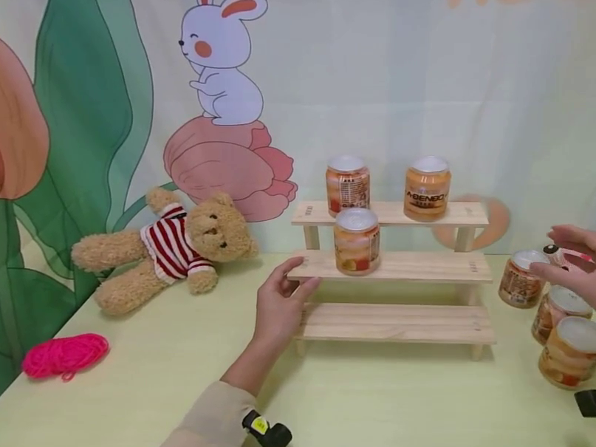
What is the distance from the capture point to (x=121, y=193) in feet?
2.530

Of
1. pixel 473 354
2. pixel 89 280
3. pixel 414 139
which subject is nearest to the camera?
pixel 473 354

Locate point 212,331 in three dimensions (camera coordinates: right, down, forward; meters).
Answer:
(-0.136, 0.194, 0.657)

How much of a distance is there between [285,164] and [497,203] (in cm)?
38.7

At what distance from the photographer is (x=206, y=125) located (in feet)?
2.163

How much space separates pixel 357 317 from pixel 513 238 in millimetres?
367

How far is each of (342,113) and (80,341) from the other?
0.532 meters

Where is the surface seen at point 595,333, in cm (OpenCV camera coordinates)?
(36.8, 15.3, 42.5)

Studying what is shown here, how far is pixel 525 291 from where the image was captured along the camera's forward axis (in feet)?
1.858

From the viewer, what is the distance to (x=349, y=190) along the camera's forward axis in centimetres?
53.9

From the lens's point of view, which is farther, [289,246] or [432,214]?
[289,246]

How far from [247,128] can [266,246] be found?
28.0 cm

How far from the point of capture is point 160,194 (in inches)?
29.11

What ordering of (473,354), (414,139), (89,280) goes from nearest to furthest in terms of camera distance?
1. (473,354)
2. (414,139)
3. (89,280)

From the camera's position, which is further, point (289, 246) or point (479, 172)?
point (289, 246)

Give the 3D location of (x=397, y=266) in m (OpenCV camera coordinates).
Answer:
(0.152, 0.073, 0.567)

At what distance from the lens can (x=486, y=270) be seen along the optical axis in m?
0.524

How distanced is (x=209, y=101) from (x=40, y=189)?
30.3 centimetres

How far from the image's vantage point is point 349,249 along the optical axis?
516mm

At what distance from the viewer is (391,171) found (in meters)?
0.638

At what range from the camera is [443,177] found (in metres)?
0.507

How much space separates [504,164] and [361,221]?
11.49 inches

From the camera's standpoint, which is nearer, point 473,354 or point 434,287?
point 473,354
